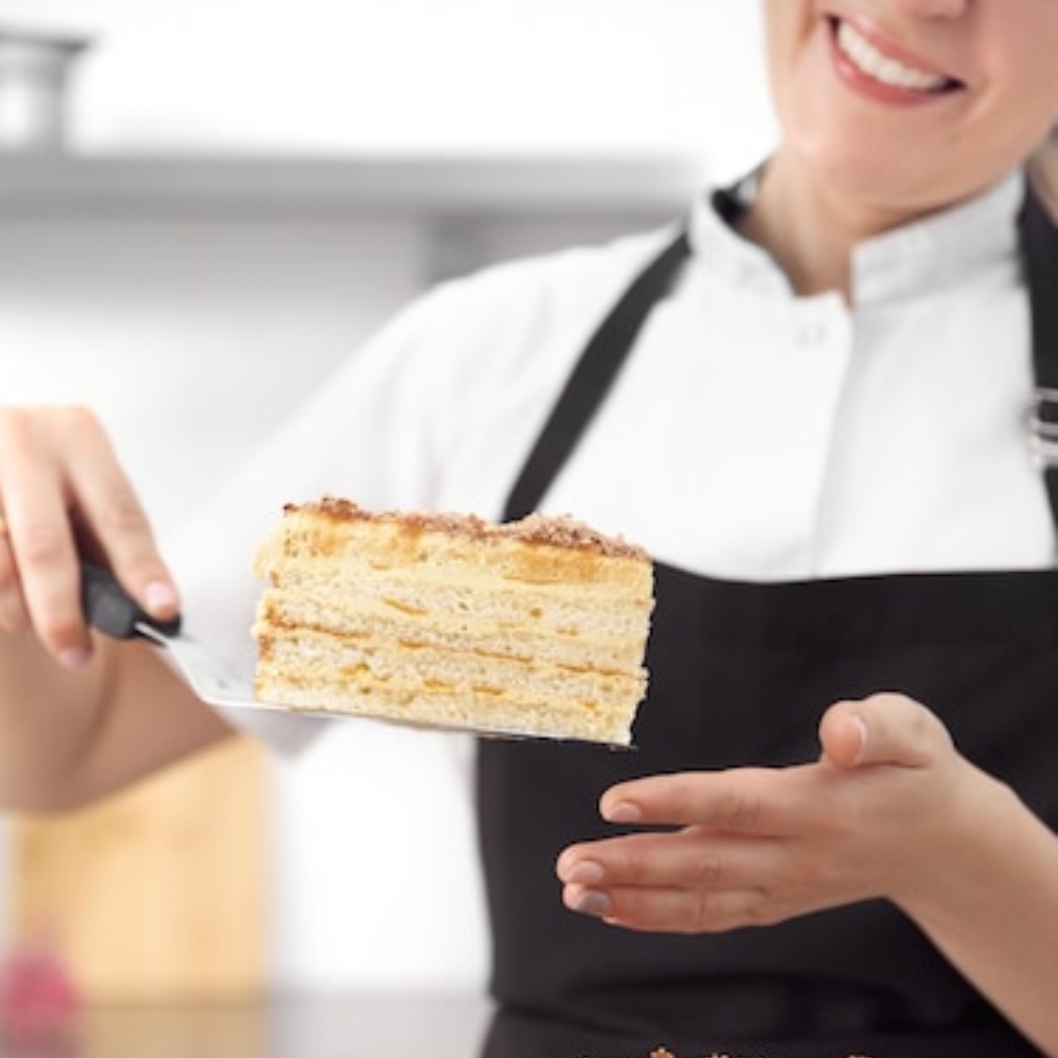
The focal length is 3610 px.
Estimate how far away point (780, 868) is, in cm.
116.7
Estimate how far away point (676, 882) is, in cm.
113.6
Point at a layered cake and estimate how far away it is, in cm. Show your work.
Pixel: (454, 620)
Endpoints: (260, 600), (645, 642)
Span in the image = √((645 − 260)² + (642 − 600)²) = 387 px
Real span ≈ 13.0 cm
Depth = focal length × real span ÷ span in the image = 3610 × 13.0 ÷ 387 = 121.3 cm
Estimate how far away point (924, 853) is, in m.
1.222
